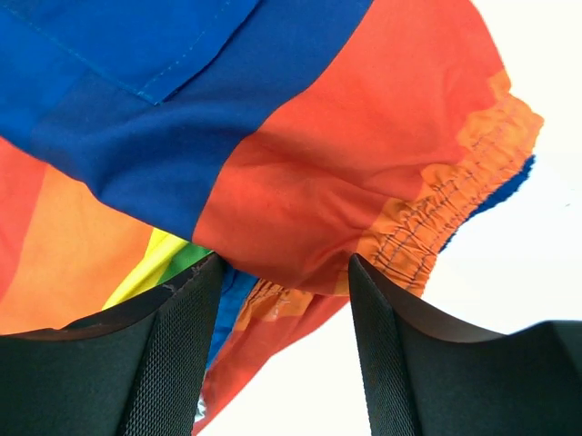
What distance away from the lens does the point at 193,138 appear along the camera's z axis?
12.9 cm

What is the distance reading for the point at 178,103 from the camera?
12.6cm

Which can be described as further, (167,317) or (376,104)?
(376,104)

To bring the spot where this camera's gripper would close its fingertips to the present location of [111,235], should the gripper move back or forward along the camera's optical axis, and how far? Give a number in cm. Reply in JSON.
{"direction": "forward", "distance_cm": 3.4}

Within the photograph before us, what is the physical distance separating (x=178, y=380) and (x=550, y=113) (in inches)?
10.33

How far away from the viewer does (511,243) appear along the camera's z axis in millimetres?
242

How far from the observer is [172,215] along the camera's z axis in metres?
0.138

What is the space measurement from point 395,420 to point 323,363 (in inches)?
6.94

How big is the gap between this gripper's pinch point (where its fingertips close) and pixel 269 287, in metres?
0.019

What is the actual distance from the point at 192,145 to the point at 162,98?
0.064 ft

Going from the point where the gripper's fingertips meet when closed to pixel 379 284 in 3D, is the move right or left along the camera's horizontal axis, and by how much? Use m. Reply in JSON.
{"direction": "right", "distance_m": 0.030}

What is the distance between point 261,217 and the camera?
144 millimetres

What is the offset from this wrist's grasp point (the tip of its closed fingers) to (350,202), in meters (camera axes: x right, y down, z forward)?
(0.028, -0.025, 0.003)

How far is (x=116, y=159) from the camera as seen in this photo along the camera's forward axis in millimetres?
128

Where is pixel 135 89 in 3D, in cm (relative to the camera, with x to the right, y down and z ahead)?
(-5.9, -4.6, 12.9)

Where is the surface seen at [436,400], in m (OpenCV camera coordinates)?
(0.023, 0.031, 0.059)

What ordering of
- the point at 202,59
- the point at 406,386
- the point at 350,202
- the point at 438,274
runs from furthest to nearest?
the point at 438,274 > the point at 350,202 > the point at 202,59 > the point at 406,386

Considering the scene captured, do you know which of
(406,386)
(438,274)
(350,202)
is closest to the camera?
(406,386)

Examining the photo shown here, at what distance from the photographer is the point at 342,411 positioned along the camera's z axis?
25.2 cm

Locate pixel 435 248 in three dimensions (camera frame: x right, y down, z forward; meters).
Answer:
(0.060, 0.015, 0.157)

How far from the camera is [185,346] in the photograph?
101 mm

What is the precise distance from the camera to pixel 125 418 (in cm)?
7.1

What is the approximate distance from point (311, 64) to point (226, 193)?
0.059 metres

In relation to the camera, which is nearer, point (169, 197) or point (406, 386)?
point (406, 386)

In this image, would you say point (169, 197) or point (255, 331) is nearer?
point (169, 197)

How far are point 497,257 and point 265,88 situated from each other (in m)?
0.200

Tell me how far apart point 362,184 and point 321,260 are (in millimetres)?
38
